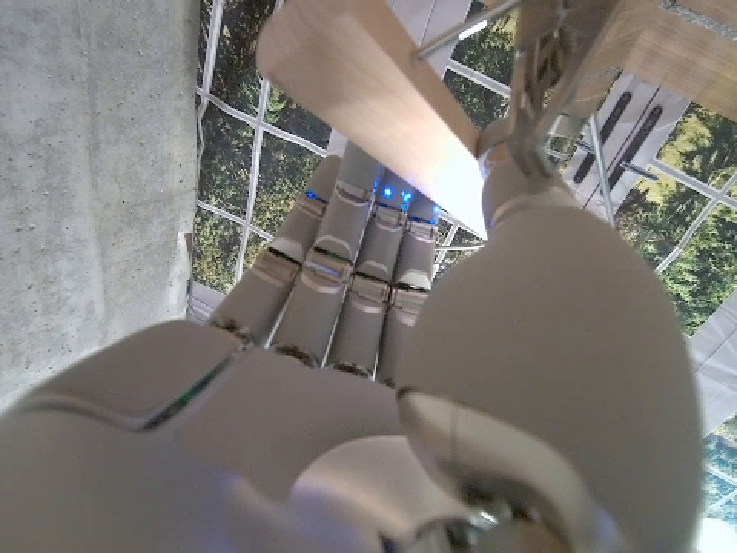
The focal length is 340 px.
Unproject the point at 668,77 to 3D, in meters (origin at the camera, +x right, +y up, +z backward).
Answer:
(0.361, 0.221, -0.402)

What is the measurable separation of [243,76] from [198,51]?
9.0 cm

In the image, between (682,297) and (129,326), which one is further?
(129,326)

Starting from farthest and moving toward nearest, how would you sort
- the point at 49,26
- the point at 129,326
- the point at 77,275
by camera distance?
the point at 129,326
the point at 77,275
the point at 49,26

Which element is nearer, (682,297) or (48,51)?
(48,51)

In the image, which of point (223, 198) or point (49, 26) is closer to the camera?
point (49, 26)

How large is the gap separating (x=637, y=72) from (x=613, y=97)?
3.5 cm

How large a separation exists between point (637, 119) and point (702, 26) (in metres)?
0.261

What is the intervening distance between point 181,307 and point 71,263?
11.05 inches

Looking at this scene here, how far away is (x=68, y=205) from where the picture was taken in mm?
548

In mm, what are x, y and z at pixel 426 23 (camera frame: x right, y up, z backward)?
(84, 335, -495)

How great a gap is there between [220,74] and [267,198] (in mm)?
199

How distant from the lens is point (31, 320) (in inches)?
22.20

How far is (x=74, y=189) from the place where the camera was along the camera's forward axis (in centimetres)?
54.7

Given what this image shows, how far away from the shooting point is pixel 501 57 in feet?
1.602

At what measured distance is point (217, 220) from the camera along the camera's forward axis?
0.701 meters

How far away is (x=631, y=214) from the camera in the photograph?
51.5 centimetres

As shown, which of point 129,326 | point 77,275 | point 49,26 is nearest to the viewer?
point 49,26

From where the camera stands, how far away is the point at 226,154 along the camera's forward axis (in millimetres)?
637

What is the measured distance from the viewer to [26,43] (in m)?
0.434

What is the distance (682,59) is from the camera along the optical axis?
32.6 cm

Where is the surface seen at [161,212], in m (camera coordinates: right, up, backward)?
(-0.423, 0.120, -0.719)

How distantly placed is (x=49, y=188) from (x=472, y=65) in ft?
2.093
